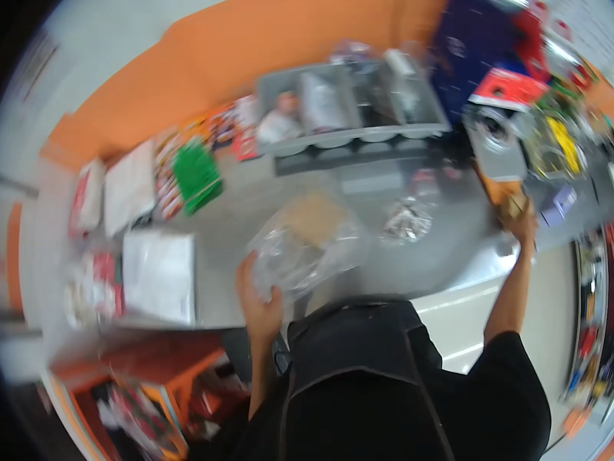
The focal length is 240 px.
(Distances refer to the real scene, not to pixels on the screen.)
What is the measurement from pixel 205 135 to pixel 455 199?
0.83 metres

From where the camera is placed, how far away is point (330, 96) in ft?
1.83

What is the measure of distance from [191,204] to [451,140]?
0.80 meters

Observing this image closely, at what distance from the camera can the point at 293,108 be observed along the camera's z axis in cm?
57.5

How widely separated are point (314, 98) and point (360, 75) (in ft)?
0.50

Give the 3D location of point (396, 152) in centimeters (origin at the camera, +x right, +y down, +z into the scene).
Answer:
(26.7, -23.7, 64.7)

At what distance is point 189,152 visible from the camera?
64.1cm

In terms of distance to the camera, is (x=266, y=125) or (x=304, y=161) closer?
(x=266, y=125)

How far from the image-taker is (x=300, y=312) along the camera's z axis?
74.9 cm

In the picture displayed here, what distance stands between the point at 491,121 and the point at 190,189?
903mm

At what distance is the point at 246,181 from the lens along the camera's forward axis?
42.95 inches

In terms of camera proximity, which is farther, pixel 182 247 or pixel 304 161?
pixel 304 161

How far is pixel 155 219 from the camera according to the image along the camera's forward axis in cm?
65.5

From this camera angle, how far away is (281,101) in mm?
619

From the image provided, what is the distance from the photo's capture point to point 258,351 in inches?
13.42

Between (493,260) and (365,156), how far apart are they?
501mm

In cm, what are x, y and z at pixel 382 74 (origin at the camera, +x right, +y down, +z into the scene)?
(19.8, -44.5, 53.2)

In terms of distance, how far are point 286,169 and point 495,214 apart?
0.65m

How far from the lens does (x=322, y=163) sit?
67.9 cm

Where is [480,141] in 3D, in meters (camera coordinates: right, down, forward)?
(0.408, -0.219, 0.423)
